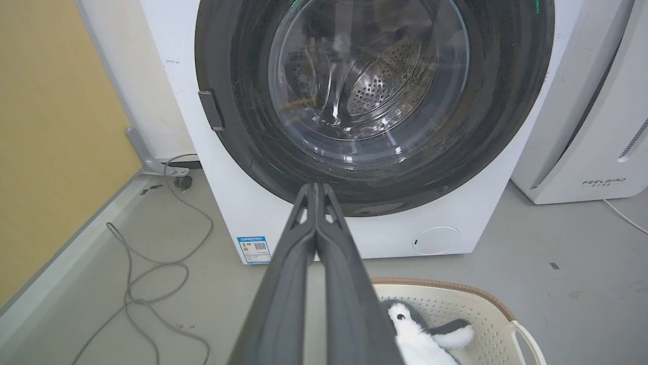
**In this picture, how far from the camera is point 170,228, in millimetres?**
That's 835 mm.

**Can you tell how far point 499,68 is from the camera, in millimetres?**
Roughly 328 mm.

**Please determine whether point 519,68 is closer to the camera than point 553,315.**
yes

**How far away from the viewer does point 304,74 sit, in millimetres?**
It's 400 mm away.

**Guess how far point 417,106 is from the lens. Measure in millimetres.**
Looks like 429 mm.

